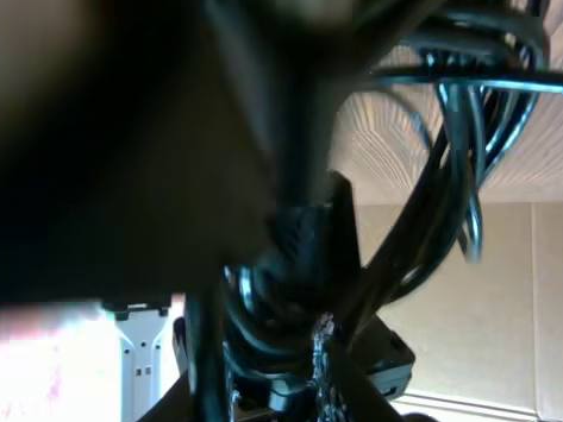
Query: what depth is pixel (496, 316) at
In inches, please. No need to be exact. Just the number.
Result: 31
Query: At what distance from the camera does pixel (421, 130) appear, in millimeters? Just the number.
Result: 284
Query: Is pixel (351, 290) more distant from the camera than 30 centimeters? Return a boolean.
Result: False
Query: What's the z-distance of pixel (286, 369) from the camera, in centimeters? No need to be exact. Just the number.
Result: 14
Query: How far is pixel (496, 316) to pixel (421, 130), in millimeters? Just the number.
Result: 672
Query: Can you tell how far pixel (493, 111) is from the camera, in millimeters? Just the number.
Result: 142
